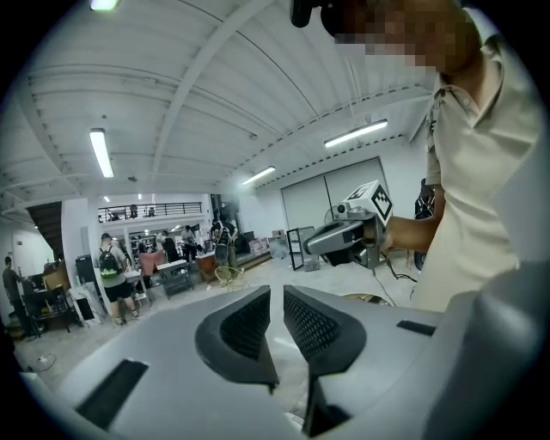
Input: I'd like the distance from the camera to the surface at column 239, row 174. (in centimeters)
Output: ~351.4 cm.
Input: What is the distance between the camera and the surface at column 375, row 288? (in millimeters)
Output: ~1635 mm.
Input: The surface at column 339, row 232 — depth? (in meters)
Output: ~0.190 m.
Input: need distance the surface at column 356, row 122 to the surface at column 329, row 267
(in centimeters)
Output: ~322.4 cm.
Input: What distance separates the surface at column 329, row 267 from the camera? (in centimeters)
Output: ~294.7 cm.
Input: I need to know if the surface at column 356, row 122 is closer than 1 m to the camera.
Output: No.
